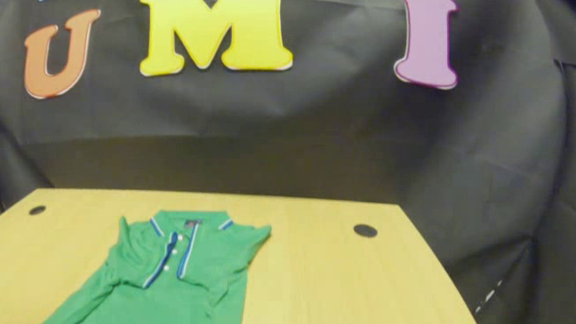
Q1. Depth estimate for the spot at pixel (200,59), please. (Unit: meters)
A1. About 0.575 meters.

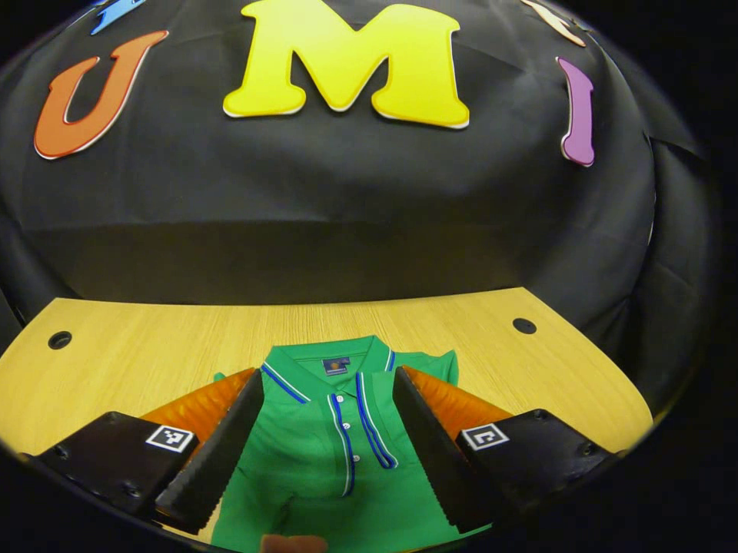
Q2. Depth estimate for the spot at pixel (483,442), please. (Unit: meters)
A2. About 0.064 meters.

